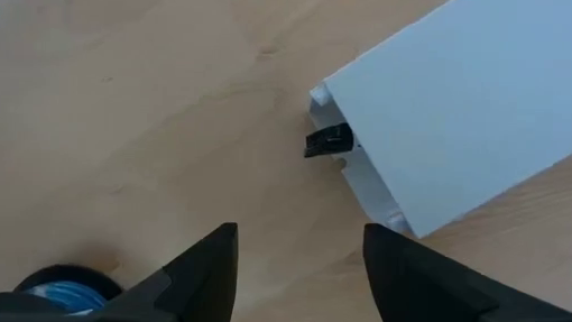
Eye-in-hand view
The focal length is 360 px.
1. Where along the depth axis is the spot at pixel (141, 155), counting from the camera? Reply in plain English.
Around 0.154 m.
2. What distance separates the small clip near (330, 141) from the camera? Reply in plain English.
0.133 m from the camera.
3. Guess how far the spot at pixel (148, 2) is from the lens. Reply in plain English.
0.151 m from the camera.
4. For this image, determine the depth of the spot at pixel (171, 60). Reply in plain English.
Depth: 0.152 m.
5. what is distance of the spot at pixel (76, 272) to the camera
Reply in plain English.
It's 0.154 m away.
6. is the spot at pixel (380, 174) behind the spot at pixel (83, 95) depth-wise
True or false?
false
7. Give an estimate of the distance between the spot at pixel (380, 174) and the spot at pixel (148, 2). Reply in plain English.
I'd say 0.120 m.
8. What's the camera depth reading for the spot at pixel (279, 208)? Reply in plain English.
Looks like 0.152 m.
